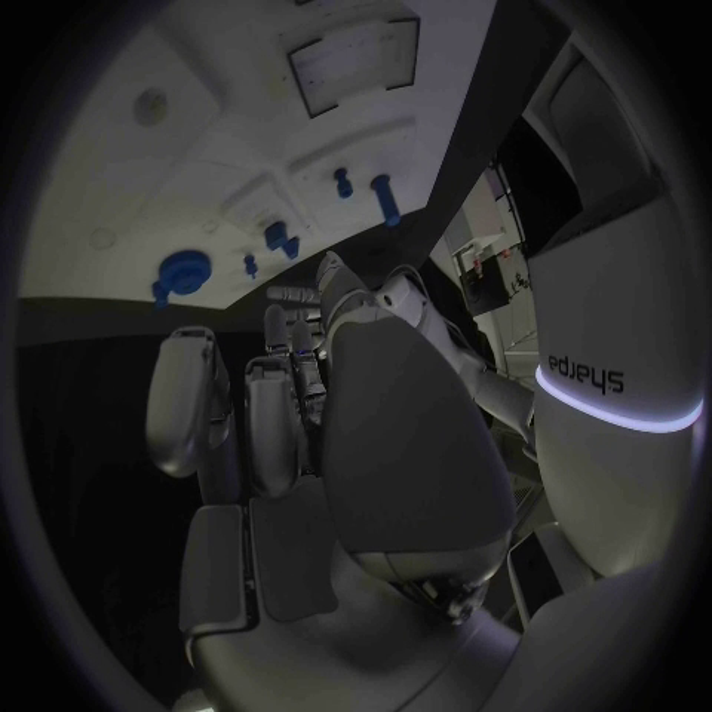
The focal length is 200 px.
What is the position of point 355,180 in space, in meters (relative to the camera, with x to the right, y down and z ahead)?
(0.004, -0.137, 0.167)

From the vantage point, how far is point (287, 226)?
0.196m

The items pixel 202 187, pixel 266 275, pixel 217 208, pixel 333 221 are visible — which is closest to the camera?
pixel 202 187

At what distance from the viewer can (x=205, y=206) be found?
0.121 metres

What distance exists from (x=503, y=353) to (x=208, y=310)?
4.529 meters

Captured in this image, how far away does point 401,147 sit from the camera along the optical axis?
5.45 inches

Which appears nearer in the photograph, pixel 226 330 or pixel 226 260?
pixel 226 260

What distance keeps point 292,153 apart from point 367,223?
16.1 centimetres

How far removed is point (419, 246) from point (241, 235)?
0.404 m

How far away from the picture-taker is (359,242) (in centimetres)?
32.1

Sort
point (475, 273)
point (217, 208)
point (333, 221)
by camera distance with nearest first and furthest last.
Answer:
point (217, 208)
point (333, 221)
point (475, 273)

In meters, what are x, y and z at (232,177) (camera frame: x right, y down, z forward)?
(-0.091, -0.108, 0.112)

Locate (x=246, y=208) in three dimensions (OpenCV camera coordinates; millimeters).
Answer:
(-93, -105, 146)

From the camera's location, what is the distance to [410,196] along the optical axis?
22.9 centimetres

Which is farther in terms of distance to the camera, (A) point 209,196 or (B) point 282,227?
(B) point 282,227

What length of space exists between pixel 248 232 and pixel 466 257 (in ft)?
6.367

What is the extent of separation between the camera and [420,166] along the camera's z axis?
0.177 m

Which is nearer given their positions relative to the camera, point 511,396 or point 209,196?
point 209,196

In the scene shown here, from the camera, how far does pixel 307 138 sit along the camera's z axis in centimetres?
11.2

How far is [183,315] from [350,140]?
321mm

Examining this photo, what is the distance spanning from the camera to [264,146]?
0.103 metres

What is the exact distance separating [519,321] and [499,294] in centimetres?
235.4

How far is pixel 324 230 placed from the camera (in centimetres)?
24.0
